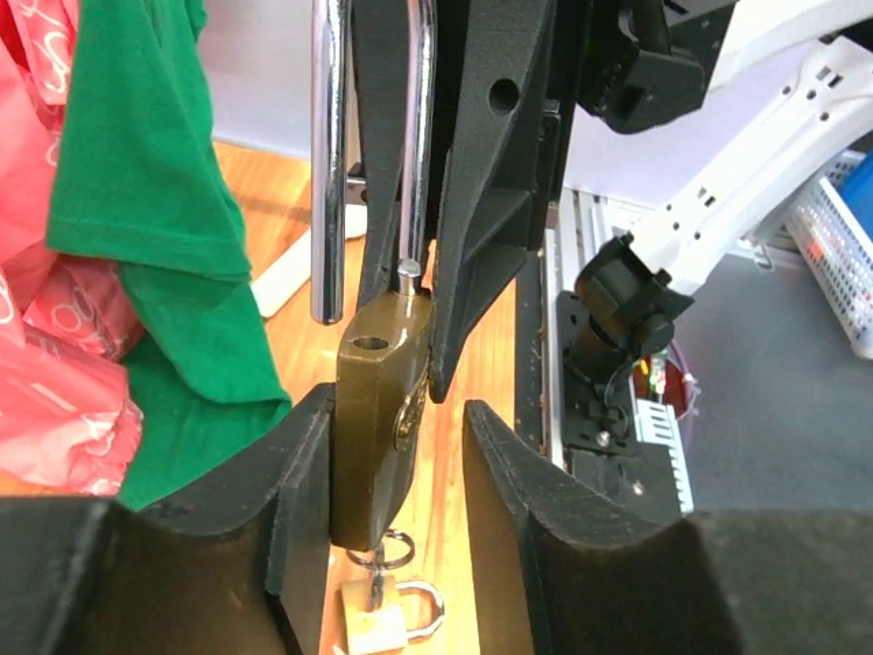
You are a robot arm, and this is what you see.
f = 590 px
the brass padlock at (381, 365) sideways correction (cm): left by 0.5
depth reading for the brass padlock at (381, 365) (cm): 11.3
